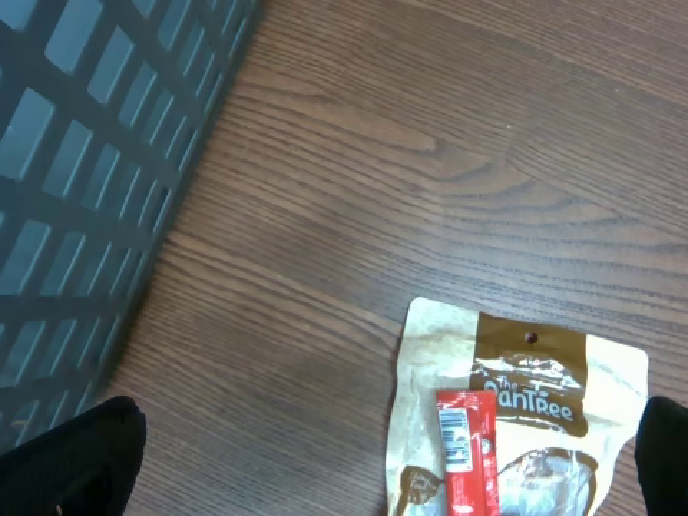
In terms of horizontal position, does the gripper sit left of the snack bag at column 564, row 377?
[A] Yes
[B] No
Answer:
A
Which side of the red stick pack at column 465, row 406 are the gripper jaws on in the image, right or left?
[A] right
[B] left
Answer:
B
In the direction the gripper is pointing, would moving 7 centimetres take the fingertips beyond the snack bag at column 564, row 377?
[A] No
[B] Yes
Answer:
A
